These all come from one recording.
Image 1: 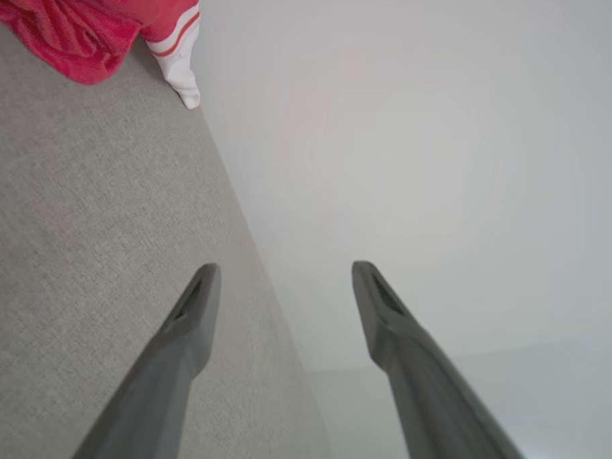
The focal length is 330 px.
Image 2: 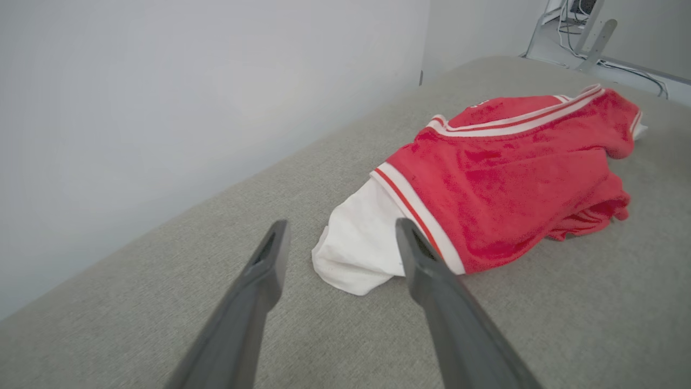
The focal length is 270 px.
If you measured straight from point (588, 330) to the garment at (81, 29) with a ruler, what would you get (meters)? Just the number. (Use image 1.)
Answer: 1.056
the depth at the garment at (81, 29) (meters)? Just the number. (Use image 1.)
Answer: 0.161
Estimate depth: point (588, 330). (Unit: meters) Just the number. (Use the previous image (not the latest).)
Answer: 0.793
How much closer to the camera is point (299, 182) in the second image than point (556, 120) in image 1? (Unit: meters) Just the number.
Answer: 0.206
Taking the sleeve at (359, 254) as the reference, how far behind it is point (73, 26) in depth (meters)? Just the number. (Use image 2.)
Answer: 0.032
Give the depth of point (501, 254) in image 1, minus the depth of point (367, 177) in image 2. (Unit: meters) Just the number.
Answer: 0.356
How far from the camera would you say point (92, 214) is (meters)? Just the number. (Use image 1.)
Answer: 0.181
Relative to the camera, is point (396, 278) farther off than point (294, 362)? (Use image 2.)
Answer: yep
